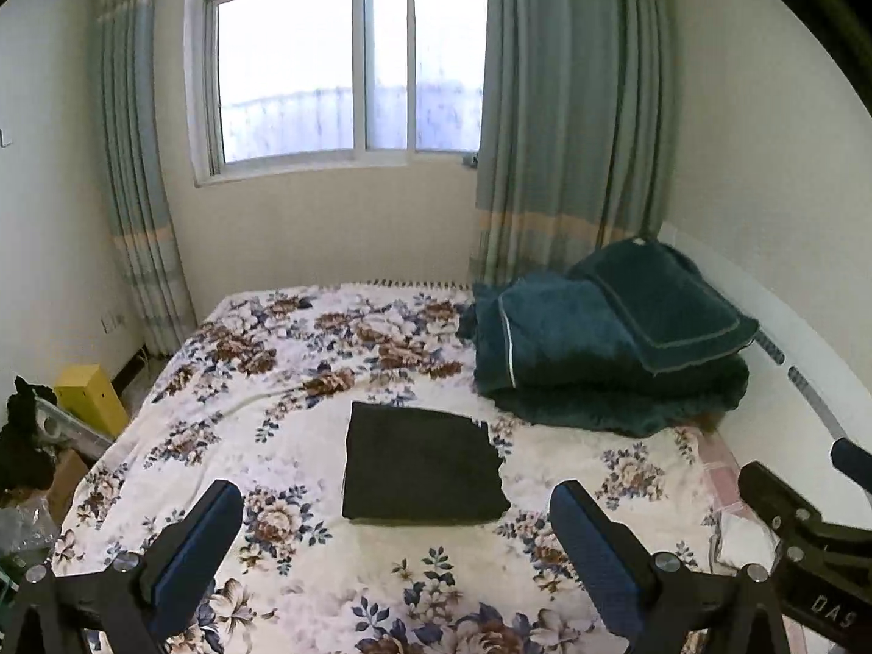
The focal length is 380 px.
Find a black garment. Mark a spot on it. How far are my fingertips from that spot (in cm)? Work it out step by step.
Where the fingertips would meet: at (391, 468), depth ≈ 13.1 cm
Black garment: at (422, 472), depth ≈ 43.5 cm
Forward = object depth - fingertip depth = 43.5 - 13.1 = 30.4 cm
Right of the fingertips ≈ 3.6 cm
Down from the fingertips ≈ 8.6 cm
Total distance = √(forward² + right² + down²) = √(30.4² + 3.6² + 8.6²) = 31.8 cm
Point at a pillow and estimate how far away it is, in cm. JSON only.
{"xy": [674, 299], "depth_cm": 49.9}
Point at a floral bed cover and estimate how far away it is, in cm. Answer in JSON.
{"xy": [392, 617], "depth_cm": 34.0}
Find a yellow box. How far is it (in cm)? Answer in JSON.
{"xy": [89, 390], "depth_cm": 77.2}
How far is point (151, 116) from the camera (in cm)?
75.9
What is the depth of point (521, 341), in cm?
56.4
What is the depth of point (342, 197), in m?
0.969
